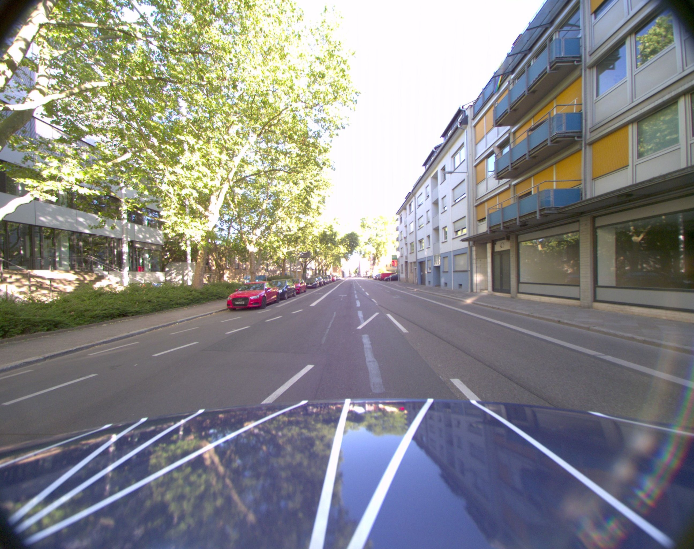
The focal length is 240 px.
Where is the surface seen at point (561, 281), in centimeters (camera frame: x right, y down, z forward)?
(1115, 23, 1276)

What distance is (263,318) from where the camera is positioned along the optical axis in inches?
403

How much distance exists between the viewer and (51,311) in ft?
24.4

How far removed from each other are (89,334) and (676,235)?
26.0 m

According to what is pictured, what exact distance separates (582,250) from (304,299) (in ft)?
49.2

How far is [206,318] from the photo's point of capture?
10998mm

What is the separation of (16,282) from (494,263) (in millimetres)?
25447

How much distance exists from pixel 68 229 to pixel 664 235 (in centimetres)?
3827

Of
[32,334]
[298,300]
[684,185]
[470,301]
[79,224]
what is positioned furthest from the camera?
[79,224]

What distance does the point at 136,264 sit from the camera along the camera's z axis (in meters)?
24.6

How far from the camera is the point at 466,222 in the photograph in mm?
18543

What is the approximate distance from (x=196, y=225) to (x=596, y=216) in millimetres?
17487

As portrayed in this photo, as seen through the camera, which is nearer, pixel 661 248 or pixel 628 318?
pixel 628 318

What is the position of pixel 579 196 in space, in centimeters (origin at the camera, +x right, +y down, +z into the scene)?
(855, -299, 901)

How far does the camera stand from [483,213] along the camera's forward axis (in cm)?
1600

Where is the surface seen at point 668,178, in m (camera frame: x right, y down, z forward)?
(8.86, -2.73, 6.74)

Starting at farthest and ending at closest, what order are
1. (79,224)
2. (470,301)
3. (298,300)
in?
(79,224) > (298,300) > (470,301)

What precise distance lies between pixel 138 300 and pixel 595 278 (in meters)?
18.3

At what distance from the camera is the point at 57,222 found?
17.9 m

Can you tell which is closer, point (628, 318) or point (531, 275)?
point (628, 318)

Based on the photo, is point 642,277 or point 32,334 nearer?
point 32,334

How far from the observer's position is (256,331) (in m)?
7.81

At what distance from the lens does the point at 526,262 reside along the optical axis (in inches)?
503
